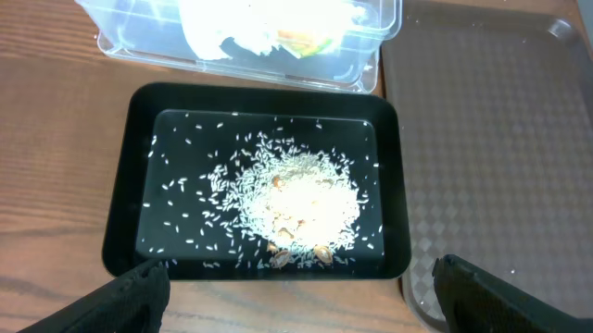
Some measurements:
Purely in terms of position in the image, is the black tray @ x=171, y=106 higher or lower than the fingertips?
higher

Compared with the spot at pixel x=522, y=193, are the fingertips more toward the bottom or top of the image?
bottom

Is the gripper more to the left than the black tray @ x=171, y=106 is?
nope

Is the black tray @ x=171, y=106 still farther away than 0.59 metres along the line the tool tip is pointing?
nope

